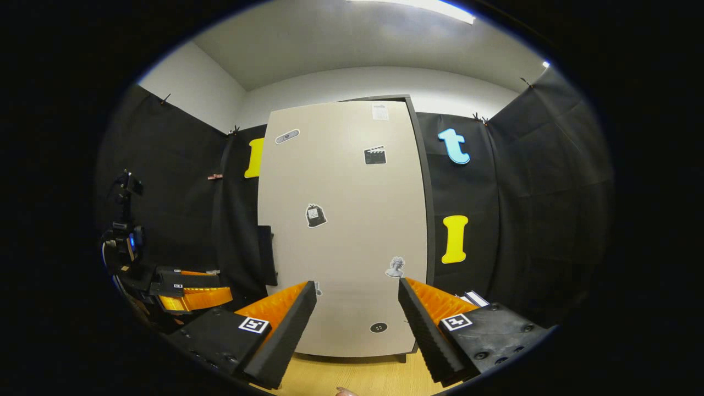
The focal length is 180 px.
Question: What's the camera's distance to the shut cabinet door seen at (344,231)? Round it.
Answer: Its depth is about 34 centimeters.

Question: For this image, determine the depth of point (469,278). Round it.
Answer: Estimated at 78 centimeters.

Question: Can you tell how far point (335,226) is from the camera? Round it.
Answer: That's 35 centimeters.

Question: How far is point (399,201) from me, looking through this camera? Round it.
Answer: 34 centimeters from the camera.

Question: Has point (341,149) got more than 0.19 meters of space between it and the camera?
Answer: Yes

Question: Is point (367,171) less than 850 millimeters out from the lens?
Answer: Yes

